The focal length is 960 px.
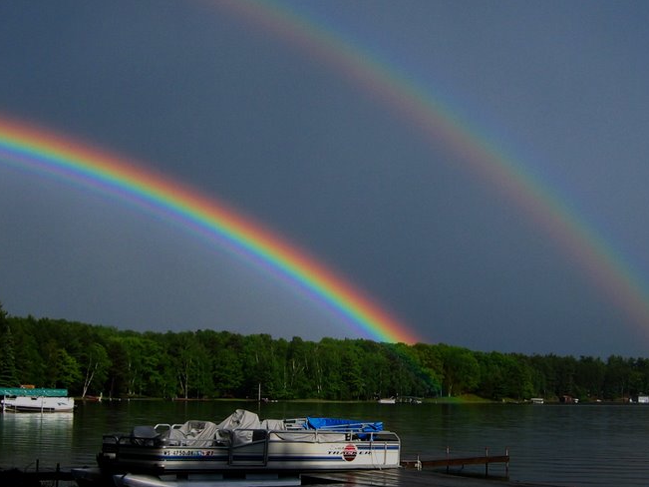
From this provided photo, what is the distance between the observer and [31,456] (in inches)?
2166

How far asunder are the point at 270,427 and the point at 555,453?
34115mm

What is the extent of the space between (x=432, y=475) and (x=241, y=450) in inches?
282

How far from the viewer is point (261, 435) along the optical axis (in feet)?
120

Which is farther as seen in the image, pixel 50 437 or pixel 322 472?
pixel 50 437

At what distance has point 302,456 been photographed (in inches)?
1441

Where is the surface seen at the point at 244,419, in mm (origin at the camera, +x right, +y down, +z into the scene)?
(-3234, 7159, 38967)

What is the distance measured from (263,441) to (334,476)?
3724mm

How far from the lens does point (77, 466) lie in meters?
43.9

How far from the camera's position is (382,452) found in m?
38.0

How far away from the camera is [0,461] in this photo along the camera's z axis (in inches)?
2004

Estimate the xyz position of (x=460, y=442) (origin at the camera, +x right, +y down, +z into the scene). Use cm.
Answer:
(1095, 1609, 7635)

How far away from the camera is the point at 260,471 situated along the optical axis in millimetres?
35806

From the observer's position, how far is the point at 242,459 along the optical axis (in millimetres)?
35716

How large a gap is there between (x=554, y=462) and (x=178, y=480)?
3152 cm

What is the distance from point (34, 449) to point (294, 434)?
29.7 meters

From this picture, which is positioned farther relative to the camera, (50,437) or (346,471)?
(50,437)

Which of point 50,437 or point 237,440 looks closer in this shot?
point 237,440

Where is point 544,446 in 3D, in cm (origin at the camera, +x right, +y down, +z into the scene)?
(1764, 1625, 7519)

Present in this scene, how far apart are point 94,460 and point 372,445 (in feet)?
64.2

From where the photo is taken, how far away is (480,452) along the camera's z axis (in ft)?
211
